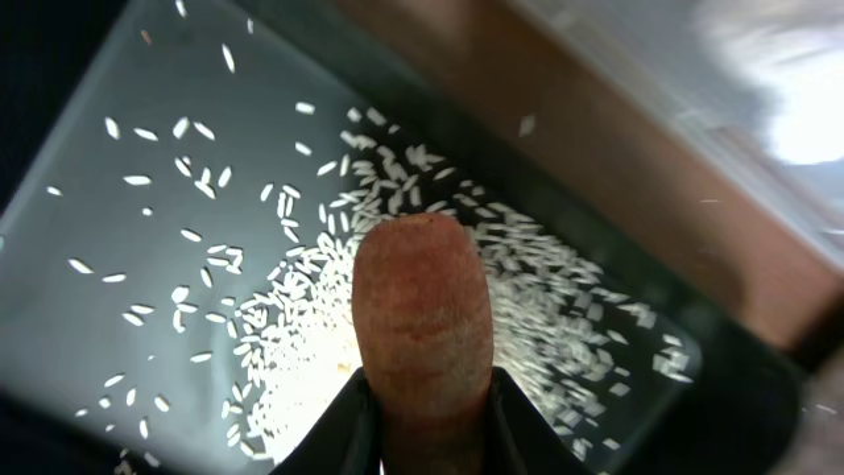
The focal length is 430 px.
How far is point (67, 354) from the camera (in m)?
0.149
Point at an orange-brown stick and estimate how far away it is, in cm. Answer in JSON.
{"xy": [420, 296], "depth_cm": 7.6}
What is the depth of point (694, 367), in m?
0.180
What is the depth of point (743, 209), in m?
0.173
